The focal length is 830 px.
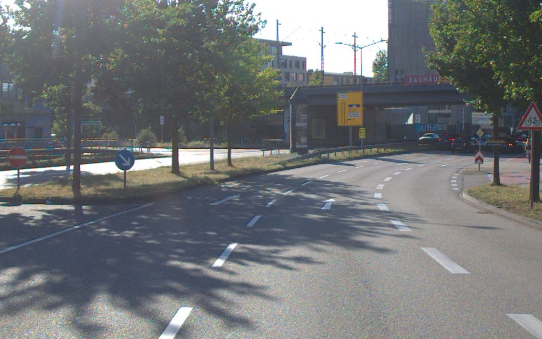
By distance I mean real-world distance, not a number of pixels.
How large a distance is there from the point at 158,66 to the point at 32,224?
8807 millimetres

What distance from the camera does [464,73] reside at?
32.5 meters

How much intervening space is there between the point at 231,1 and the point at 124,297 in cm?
2875

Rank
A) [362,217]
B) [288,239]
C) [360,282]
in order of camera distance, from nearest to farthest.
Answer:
[360,282]
[288,239]
[362,217]

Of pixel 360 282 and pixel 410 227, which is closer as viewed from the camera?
pixel 360 282

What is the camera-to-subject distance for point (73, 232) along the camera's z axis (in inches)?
606

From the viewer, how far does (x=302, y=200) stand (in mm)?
25777

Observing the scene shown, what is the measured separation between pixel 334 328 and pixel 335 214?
44.6 ft

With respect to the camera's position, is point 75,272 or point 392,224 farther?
point 392,224

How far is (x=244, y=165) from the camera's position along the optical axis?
48082 mm

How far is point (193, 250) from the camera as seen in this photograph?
13.0 m

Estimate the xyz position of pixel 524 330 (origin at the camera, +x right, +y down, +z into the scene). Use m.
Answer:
(2.27, 1.37, 7.37)

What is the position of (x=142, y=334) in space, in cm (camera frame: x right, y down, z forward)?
(-108, 133, 709)

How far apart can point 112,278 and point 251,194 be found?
59.3 ft

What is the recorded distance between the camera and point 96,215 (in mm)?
18914

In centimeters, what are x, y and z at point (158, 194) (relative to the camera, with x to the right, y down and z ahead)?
(-335, 69, 2488)

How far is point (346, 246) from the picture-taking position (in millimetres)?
13927

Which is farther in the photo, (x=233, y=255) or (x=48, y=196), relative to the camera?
(x=48, y=196)

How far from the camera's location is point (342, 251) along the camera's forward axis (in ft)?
43.4

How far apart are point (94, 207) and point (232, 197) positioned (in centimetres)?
575

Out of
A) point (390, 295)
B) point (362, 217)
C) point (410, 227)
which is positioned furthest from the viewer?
point (362, 217)

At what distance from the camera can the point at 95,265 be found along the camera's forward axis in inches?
438

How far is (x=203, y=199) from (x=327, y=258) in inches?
511
